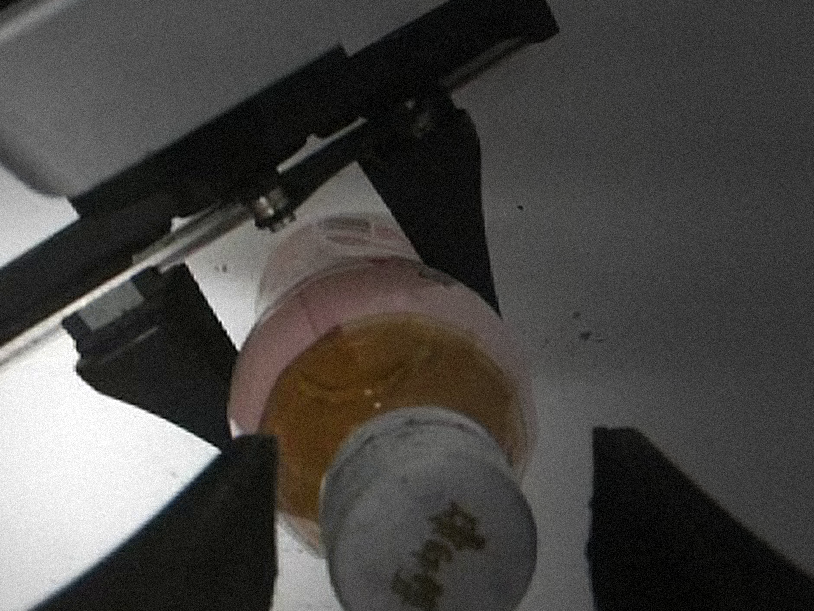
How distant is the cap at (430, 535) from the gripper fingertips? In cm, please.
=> 1.5 centimetres
